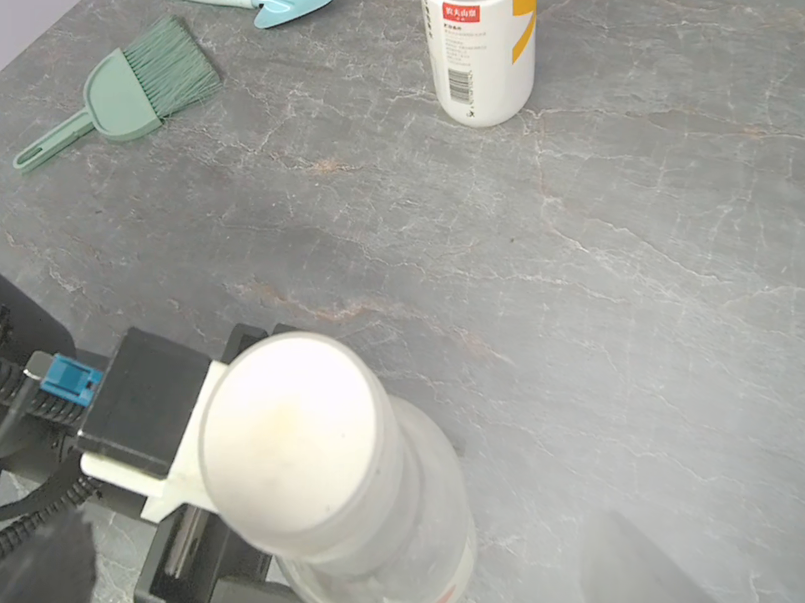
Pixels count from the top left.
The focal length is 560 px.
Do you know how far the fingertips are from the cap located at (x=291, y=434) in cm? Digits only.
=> 2.5
